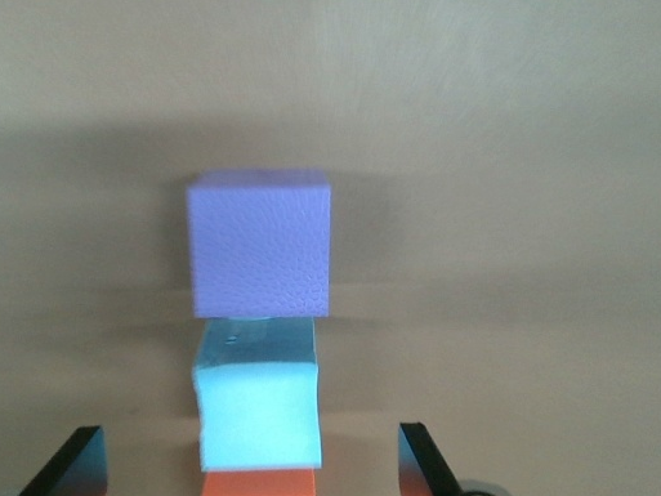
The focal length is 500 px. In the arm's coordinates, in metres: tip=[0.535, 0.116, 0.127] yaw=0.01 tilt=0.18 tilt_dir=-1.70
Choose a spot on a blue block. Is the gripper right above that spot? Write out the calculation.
Blue block: pixel (254, 369)
Going straight down, the gripper lands at: (261, 362)
Gap right in the picture ≈ -0.003 m
Gap up in the picture ≈ -0.003 m
Picture right, in the arm's axes = (cos(yaw), sin(yaw)) = (cos(0.01), sin(0.01)) = (1.000, 0.010)
Picture up, in the arm's axes = (-sin(yaw), cos(yaw)) = (-0.010, 1.000)
Move = gap right × picture right + gap up × picture up = -0.003 × (1.000, 0.010) + (-0.003) × (-0.010, 1.000) = (-0.003, -0.003) m
New position = tip + move = (0.535, 0.116) + (-0.003, -0.003) = (0.532, 0.113) m
Distance to move = √((-0.003)² + (-0.003)²) = 0.004 m
Lined up (within 0.02 m)? 0.004 < 0.02, so yes
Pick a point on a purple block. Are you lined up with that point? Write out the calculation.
Purple block: pixel (258, 223)
Going straight down, the gripper lands at: (261, 362)
Gap right in the picture ≈ -0.001 m
Gap up in the picture ≈ 0.054 m
Picture right, in the arm's axes = (cos(yaw), sin(yaw)) = (cos(0.01), sin(0.01)) = (1.000, 0.010)
Picture up, in the arm's axes = (-sin(yaw), cos(yaw)) = (-0.010, 1.000)
Move = gap right × picture right + gap up × picture up = -0.001 × (1.000, 0.010) + 0.054 × (-0.010, 1.000) = (-0.002, 0.054) m
New position = tip + move = (0.535, 0.116) + (-0.002, 0.054) = (0.533, 0.170) m
Distance to move = √((-0.002)² + 0.054²) = 0.054 m
Lined up (within 0.02 m)? 0.054 ≥ 0.02, so no
